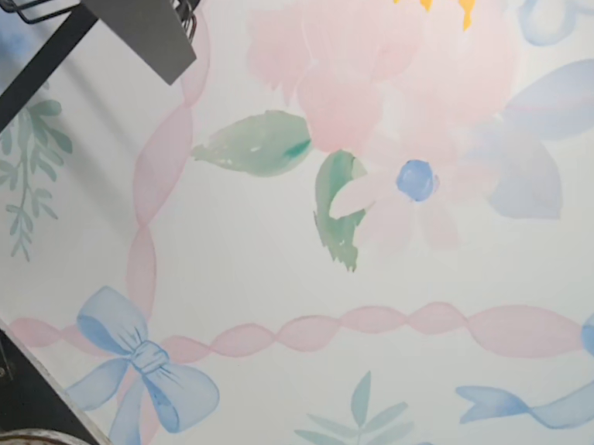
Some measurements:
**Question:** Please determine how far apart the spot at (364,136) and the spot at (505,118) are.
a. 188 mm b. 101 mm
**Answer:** b

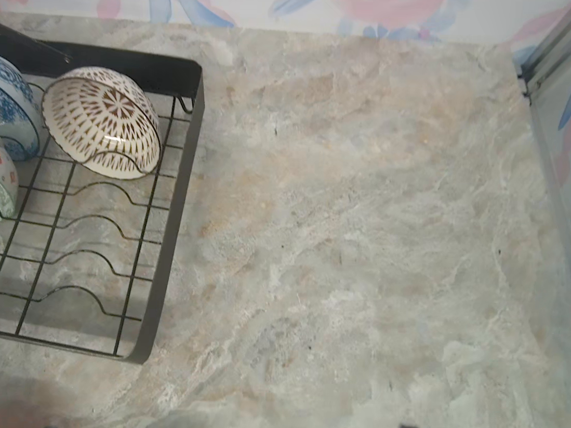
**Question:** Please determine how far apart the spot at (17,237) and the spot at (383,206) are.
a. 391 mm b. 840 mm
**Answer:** a

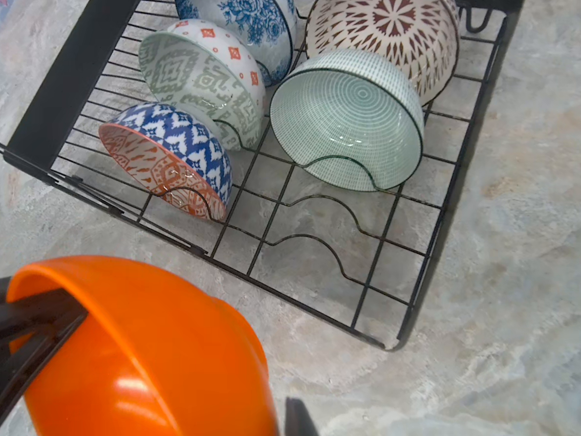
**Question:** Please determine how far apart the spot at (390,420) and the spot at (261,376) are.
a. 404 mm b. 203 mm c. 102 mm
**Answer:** b

